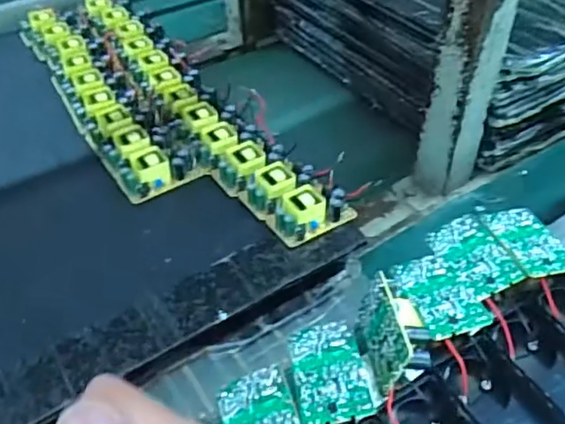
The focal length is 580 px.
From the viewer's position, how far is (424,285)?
348mm

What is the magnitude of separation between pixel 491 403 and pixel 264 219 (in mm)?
211

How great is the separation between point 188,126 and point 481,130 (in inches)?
10.14

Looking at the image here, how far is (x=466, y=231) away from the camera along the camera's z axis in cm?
38.1

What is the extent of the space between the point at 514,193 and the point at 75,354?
1.290 feet

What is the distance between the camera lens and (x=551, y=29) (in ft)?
1.651

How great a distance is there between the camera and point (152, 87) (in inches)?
22.27

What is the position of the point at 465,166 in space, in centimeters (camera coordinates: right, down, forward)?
(16.5, -4.1, 51.5)

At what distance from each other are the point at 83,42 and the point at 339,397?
48.8 centimetres

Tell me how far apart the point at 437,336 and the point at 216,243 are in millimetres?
187

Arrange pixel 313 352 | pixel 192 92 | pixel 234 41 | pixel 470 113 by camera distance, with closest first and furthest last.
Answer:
pixel 313 352 < pixel 470 113 < pixel 192 92 < pixel 234 41

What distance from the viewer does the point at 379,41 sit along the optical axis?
22.52 inches

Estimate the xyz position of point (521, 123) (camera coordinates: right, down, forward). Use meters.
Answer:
(0.214, -0.079, 0.508)

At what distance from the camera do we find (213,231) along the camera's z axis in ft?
1.466

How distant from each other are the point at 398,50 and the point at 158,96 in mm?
234

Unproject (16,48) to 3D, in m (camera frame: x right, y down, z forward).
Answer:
(-0.289, -0.177, 0.643)

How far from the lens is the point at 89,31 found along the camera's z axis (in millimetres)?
644

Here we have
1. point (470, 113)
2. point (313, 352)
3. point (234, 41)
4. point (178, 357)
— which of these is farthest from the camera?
point (234, 41)

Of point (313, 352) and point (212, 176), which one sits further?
point (212, 176)

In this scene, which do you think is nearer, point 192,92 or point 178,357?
point 178,357

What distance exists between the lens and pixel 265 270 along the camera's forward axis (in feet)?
1.371

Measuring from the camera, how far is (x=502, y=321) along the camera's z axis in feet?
1.131
